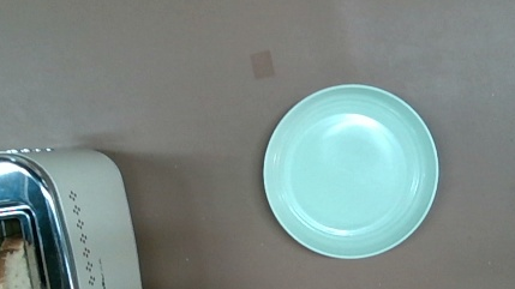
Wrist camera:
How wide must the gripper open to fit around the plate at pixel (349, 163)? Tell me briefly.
I'd estimate 19.8 centimeters.
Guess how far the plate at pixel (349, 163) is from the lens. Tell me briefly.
Looks like 54.6 centimeters.
